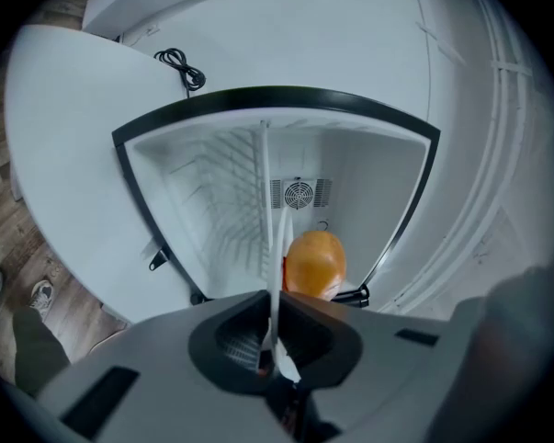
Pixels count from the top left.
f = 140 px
Operator: How far does pixel (163, 212) lie from the point of view of this shot in cm? Roughly is fine. Just the number.
Robot: 18
Operator: How far does pixel (243, 261) lie from the point of view of this shot in cm? Roughly is fine. Just the number.
Robot: 41
Operator: How far does pixel (234, 125) lie from the point of view of this shot in cm? Roughly is fine. Just the number.
Robot: 14
Operator: How far does pixel (280, 175) lie from the point of view of this shot in cm? Roughly is fine. Just the number.
Robot: 35
Operator: How far does pixel (374, 270) lie from the point of view of this shot in cm? Roughly is fine. Just the number.
Robot: 28
Operator: How far does pixel (265, 267) lie from the point of view of this shot in cm? Roughly is fine. Just the number.
Robot: 39
Operator: What's the camera depth reading for pixel (150, 241) in cm? Roughly is fine. Just the number.
Robot: 19
